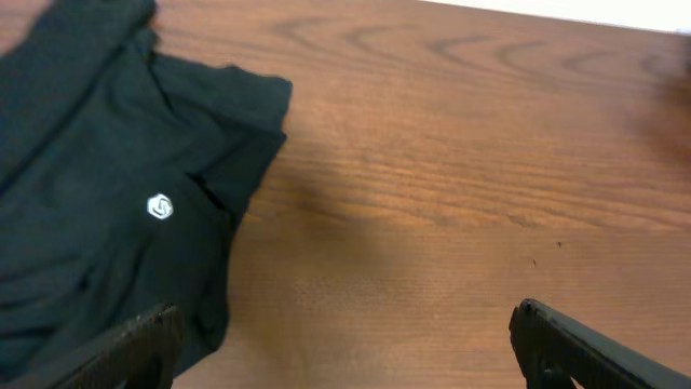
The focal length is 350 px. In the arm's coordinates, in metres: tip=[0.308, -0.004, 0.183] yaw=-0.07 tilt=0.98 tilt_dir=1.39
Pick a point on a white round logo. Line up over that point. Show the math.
White round logo: pixel (160, 208)
Where the gripper would land: (301, 365)
Offset right in the image ~ -0.117 m
Offset up in the image ~ 0.103 m
Image right, in the arm's axes = (cos(yaw), sin(yaw)) = (cos(-0.07), sin(-0.07)) = (0.998, -0.070)
Image up, in the arm's axes = (-sin(yaw), cos(yaw)) = (0.070, 0.998)
Move = offset right * image right + offset up * image up = -0.117 * (0.998, -0.070) + 0.103 * (0.070, 0.998) = (-0.110, 0.111) m
New position = tip + move = (0.308, -0.004) + (-0.110, 0.111) = (0.198, 0.107) m
Length of the move = sqrt((-0.110)**2 + 0.111**2) = 0.156 m
Already lined up (within 0.02 m)? 0.156 >= 0.02, so no
